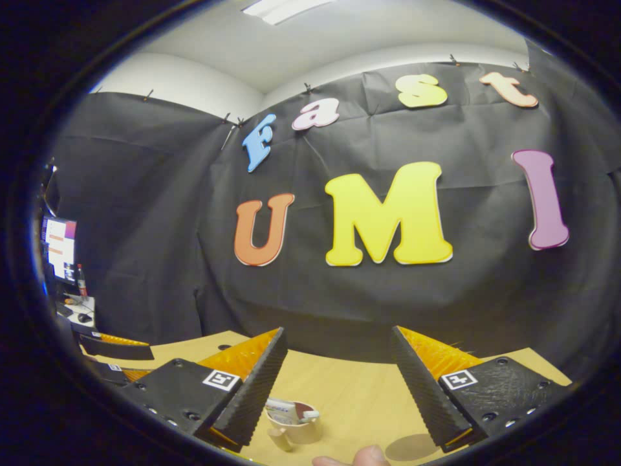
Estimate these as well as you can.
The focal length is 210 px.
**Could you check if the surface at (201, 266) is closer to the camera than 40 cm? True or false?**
false

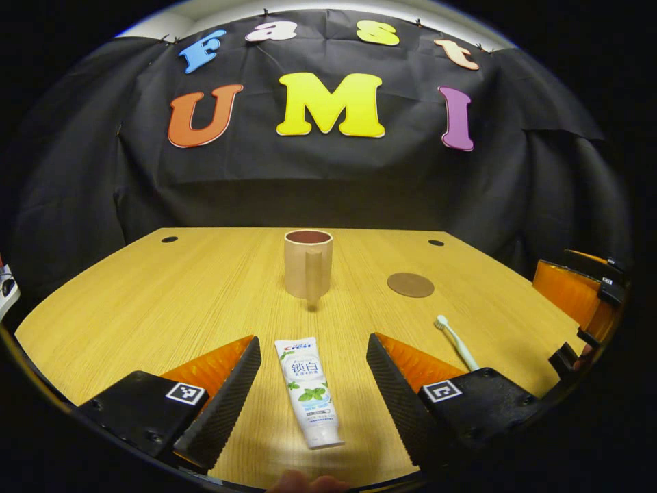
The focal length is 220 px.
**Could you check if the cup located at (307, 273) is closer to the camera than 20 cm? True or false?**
false

